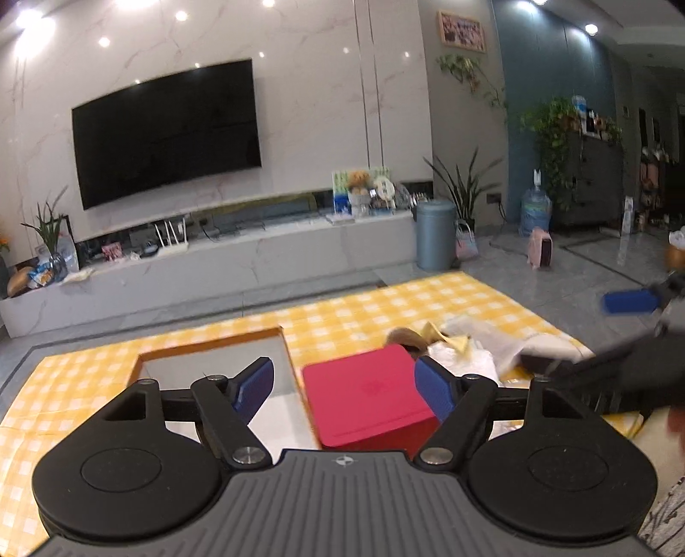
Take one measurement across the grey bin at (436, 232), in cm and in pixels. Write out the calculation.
Actual span: about 22.7 cm
Opposite edges: (416, 235), (455, 235)
Span in pixels = 455 - 416 = 39 px
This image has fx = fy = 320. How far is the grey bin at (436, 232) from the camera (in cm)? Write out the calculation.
Depth = focal length * actual span / span in pixels = 320 * 22.7 / 39 = 186.3 cm
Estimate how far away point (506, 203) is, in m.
2.312
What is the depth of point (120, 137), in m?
1.334
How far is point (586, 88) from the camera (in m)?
2.107
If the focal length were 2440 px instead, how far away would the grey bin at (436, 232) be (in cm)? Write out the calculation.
Depth = focal length * actual span / span in pixels = 2440 * 22.7 / 39 = 1420.2 cm
